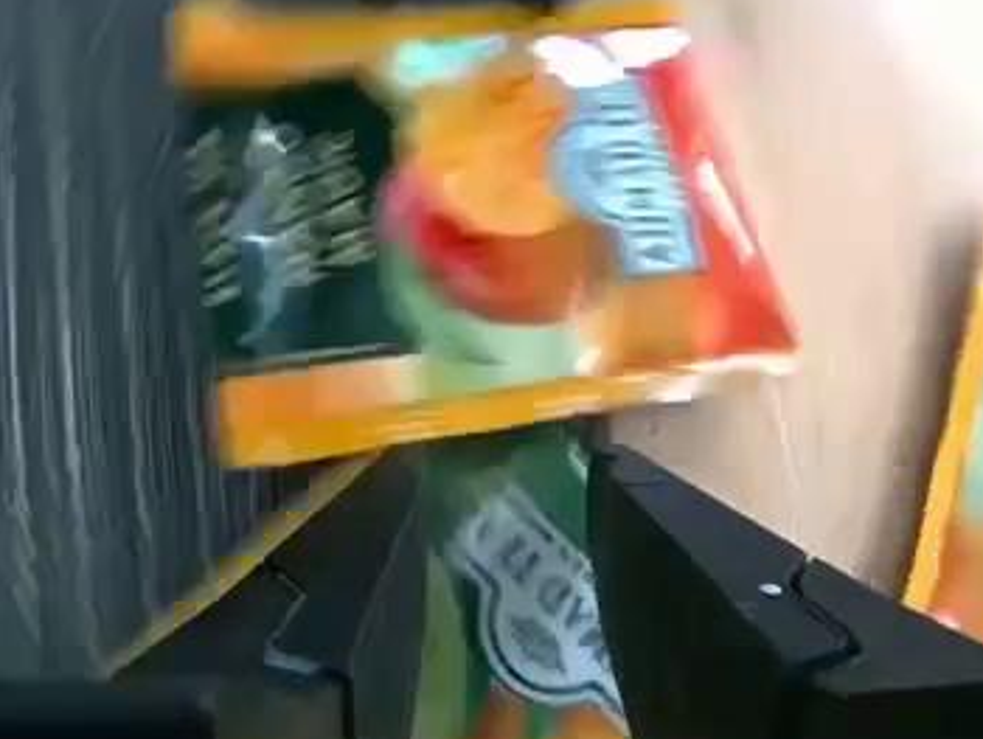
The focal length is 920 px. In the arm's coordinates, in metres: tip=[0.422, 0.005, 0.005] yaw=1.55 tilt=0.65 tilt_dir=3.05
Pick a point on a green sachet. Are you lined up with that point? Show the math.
Green sachet: at (529, 611)
Going straight down, the gripper lands at: (517, 495)
Gap right in the image ≈ 0.001 m
Gap up in the image ≈ -0.014 m
Image right, in the arm's axes = (cos(yaw), sin(yaw)) = (cos(1.55), sin(1.55)) = (0.021, 1.000)
Image up, in the arm's axes = (-sin(yaw), cos(yaw)) = (-1.000, 0.021)
Move = gap right × image right + gap up × image up = 0.001 × (0.021, 1.000) + (-0.014) × (-1.000, 0.021) = (0.014, 0.001) m
Goal = tip + move = (0.422, 0.005) + (0.014, 0.001) = (0.436, 0.006) m
Distance to move = √(0.014² + 0.001²) = 0.014 m
Lined up (within 0.02 m)? 0.014 < 0.02, so yes
